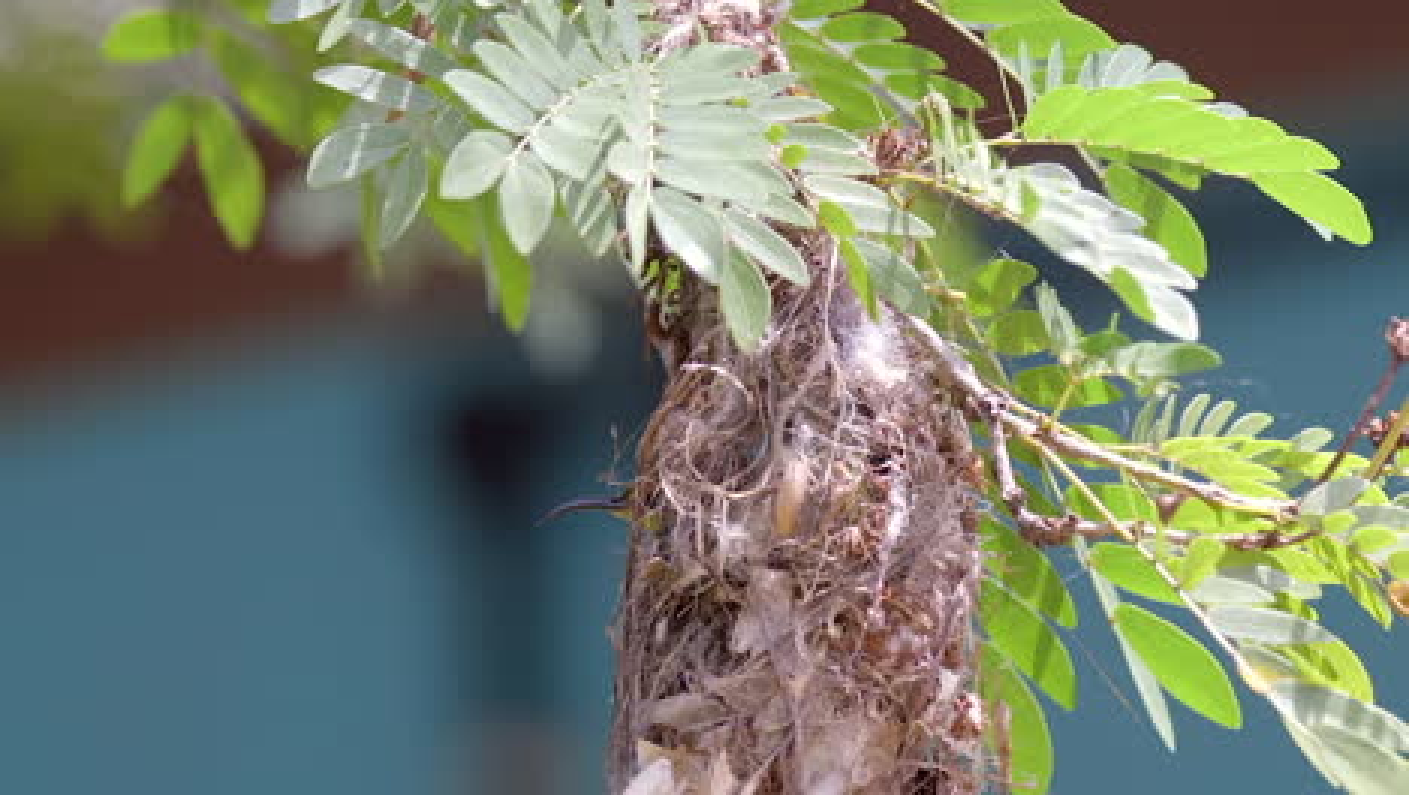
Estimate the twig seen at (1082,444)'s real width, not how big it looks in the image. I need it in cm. Something like 0.4 centimeters.
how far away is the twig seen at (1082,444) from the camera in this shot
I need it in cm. 70.2 centimeters, roughly.
